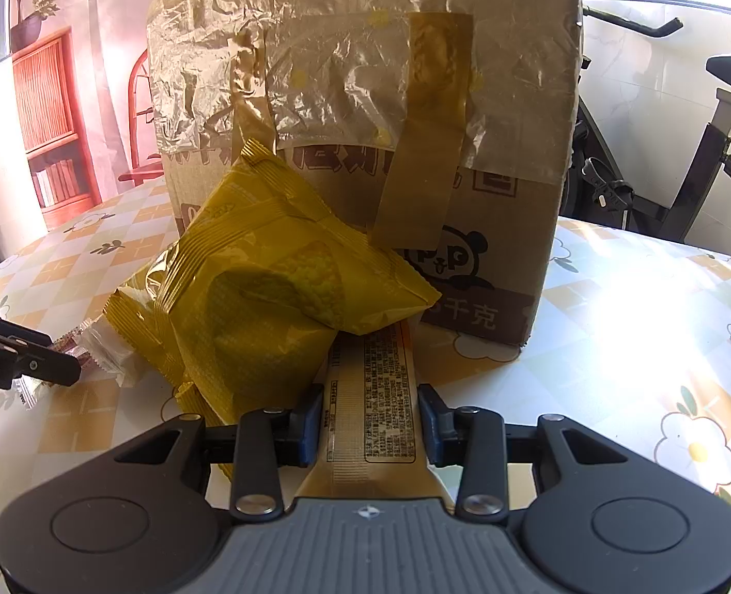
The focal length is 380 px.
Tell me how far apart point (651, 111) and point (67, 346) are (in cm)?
139.1

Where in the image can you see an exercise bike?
(692, 175)

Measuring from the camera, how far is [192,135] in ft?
0.76

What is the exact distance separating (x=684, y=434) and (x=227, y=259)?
22.5 cm

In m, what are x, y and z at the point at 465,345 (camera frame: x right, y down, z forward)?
(0.055, 0.027, 0.207)

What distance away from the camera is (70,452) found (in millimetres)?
146

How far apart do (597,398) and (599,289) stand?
0.373 feet

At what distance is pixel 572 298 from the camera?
0.781 feet

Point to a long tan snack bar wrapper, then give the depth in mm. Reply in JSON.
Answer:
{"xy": [372, 403], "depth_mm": 122}

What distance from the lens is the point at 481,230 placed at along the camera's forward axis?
175mm

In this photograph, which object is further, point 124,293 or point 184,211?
point 184,211

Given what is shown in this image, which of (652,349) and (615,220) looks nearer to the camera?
(652,349)

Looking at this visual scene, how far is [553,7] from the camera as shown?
0.11 metres

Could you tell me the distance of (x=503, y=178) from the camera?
0.516 ft

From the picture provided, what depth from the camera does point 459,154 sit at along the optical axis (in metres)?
0.15

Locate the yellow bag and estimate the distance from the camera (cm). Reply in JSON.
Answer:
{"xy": [274, 294], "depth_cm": 13.4}

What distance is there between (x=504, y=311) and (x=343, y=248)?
3.73 inches

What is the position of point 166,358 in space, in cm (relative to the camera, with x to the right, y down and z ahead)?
(-9.3, 2.9, 16.3)

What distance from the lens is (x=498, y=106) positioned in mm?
140
